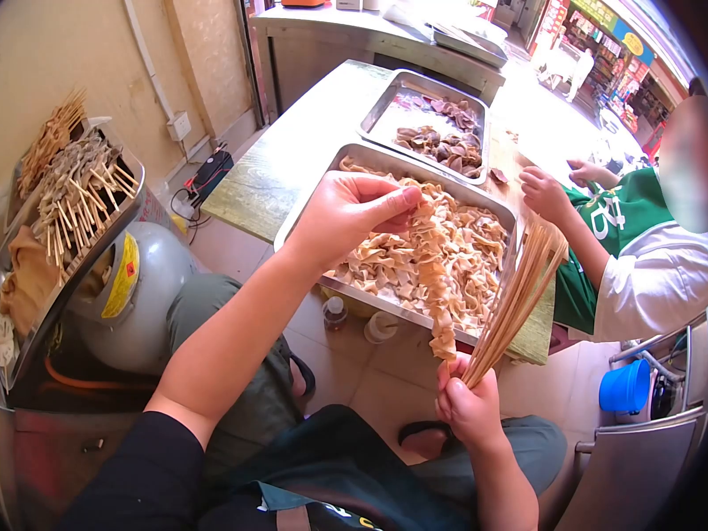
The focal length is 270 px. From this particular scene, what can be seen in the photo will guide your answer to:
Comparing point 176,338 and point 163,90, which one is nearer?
point 176,338

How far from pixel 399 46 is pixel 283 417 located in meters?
0.975

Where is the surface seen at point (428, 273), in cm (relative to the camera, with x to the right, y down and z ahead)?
(7.4, 0.8, 26.4)

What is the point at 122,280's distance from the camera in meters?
0.293

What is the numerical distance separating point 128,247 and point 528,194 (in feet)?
2.307

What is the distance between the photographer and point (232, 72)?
0.844 meters

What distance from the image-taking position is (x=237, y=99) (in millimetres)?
984

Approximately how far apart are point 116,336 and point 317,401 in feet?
2.083

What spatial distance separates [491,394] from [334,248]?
23.7cm

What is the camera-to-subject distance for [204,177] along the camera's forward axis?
891mm

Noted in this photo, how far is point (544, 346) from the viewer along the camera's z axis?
0.370 m

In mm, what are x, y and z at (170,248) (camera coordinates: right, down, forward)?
(-337, -30, 420)

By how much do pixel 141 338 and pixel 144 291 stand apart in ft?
0.255

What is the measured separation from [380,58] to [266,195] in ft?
2.397

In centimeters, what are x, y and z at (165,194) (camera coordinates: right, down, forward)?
(-67.8, -25.9, 78.8)

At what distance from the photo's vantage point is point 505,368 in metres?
0.912

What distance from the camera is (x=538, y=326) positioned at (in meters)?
0.388

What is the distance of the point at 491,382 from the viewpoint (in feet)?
0.857

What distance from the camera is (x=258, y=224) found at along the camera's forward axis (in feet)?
1.289
